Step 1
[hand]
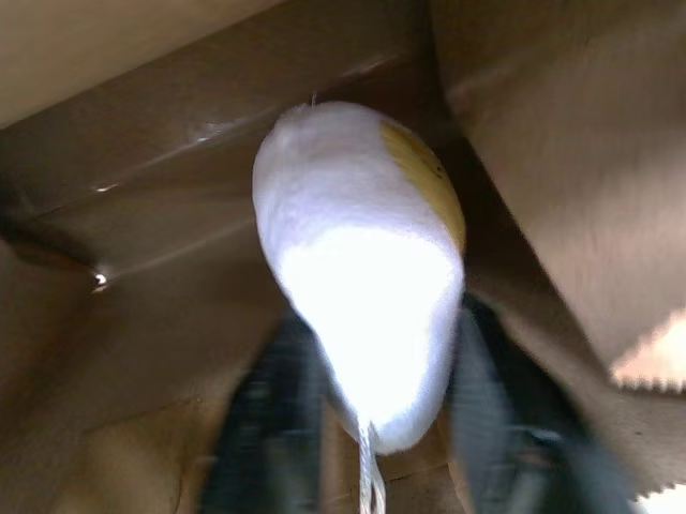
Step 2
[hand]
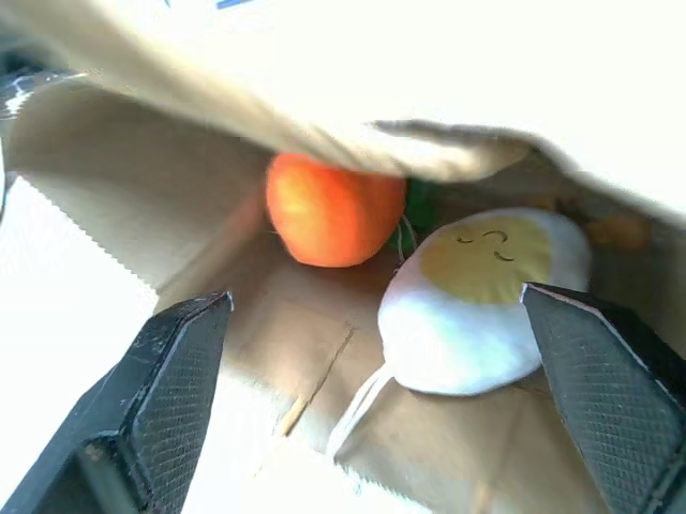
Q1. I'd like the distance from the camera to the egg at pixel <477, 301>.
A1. Approximately 13.7 cm.

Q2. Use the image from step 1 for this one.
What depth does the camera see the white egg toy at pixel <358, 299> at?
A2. Approximately 7.3 cm.

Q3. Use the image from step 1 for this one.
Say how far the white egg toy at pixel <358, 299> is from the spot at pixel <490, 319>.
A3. Approximately 2.6 cm.

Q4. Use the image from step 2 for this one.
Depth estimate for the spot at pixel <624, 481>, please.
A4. Approximately 6.9 cm.

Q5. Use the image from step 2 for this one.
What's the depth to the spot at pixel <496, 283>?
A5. Approximately 14.0 cm.

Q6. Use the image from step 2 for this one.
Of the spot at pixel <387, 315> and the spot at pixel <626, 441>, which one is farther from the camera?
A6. The spot at pixel <387, 315>.

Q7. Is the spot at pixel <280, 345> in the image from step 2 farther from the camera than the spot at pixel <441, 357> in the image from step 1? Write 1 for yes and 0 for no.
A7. 1

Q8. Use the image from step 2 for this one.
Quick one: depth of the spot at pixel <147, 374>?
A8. Approximately 6.4 cm.

